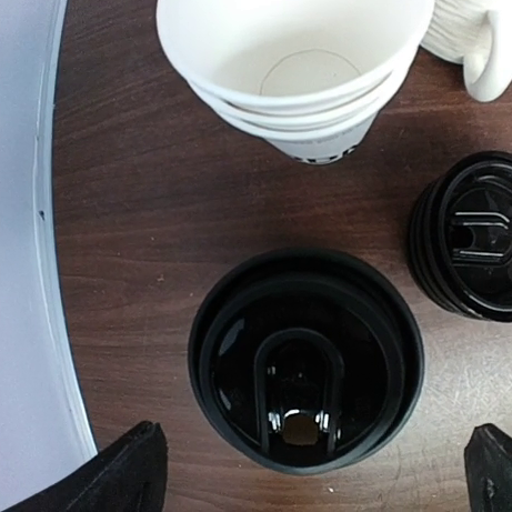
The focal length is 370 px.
Counting items across the picture from one side, which side, right or left, should you count from for the black lid at x=307, y=357 to be counted before the cream mug at x=484, y=18?
A. left
B. right
Answer: A
If the camera pans steadily, which direction, left or right, keeps the cream mug at x=484, y=18 in view the longest?
A. left
B. right
Answer: B
